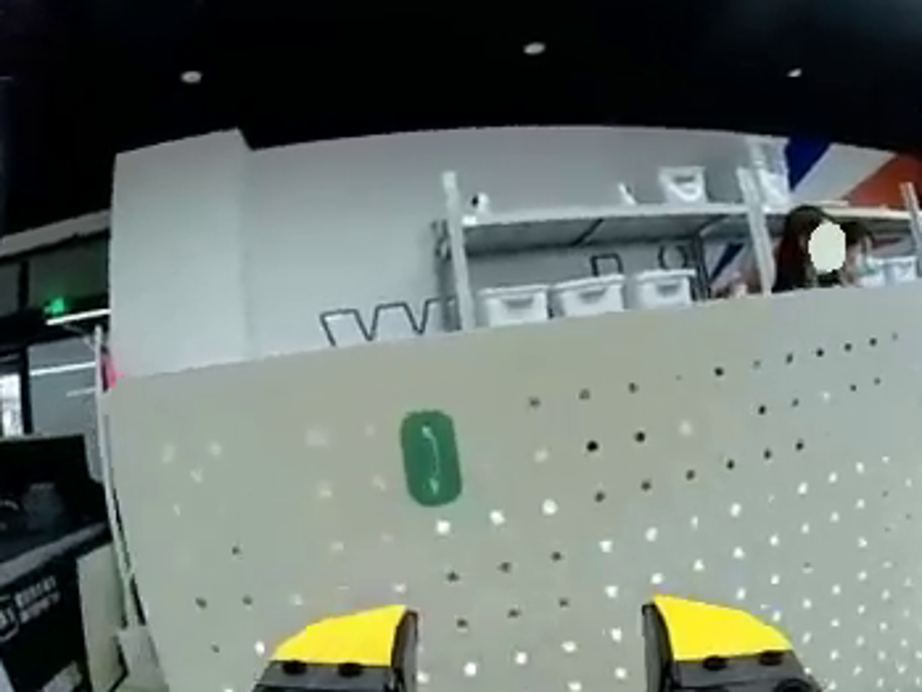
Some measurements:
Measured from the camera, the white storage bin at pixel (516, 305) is 88.6 in away.
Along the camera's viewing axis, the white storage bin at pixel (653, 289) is 98.0 in out.
